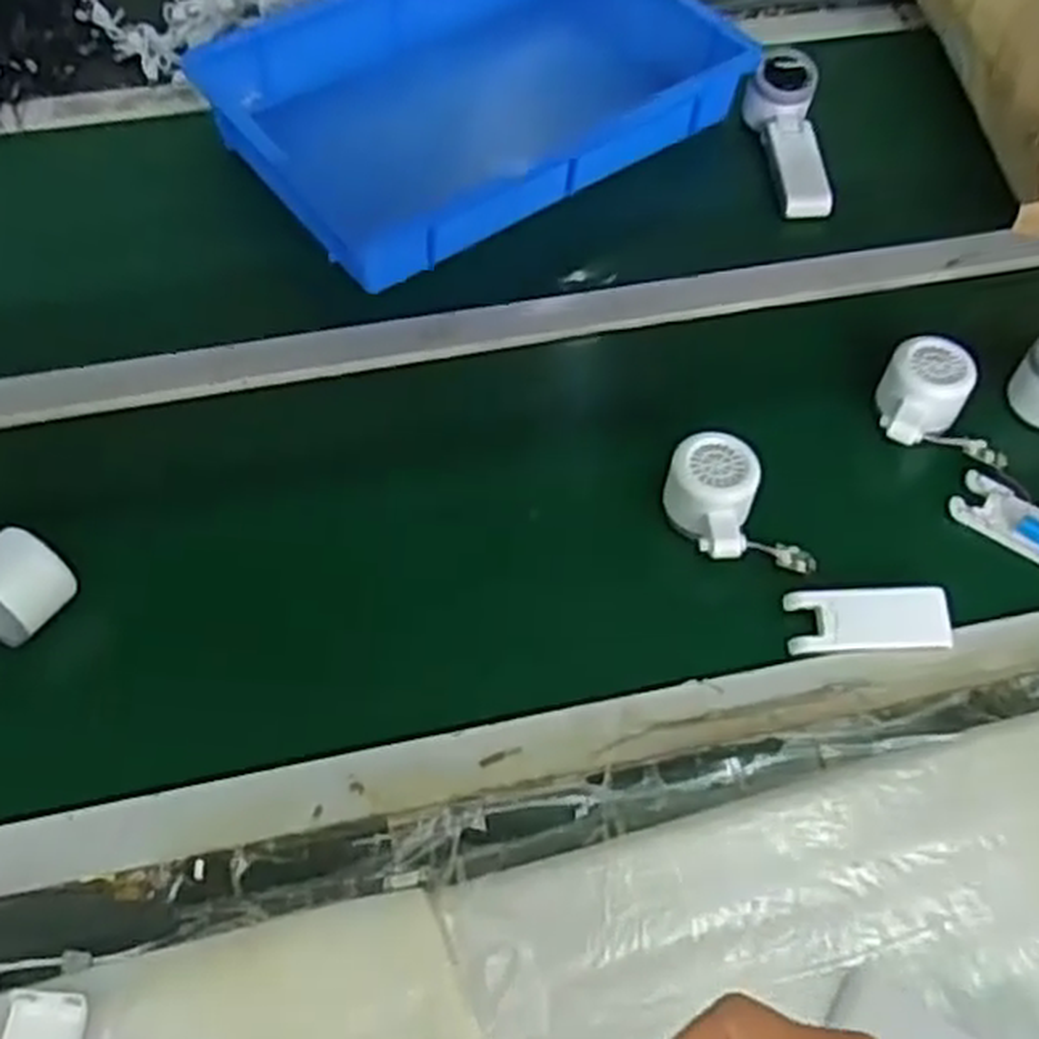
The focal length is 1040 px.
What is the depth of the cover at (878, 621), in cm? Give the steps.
Opposite edges: (784, 610), (948, 601)
Actual size: about 10.6 cm
Size in pixels = sqrt((948 - 784)^2 + (610 - 601)^2) = 164 px
Depth = focal length * actual size / size in pixels = 1040 * 10.6 / 164 = 67.2 cm
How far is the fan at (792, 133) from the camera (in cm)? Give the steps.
Opposite edges: (775, 49), (796, 220)
Actual size: about 15.1 cm
Size in pixels = sqrt((796 - 775)^2 + (220 - 49)^2) = 172 px
Depth = focal length * actual size / size in pixels = 1040 * 15.1 / 172 = 91.3 cm
